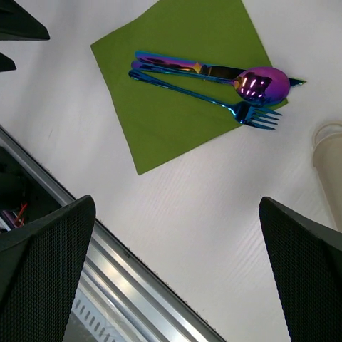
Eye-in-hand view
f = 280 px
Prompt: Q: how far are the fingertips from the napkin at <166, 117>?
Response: 21.6 centimeters

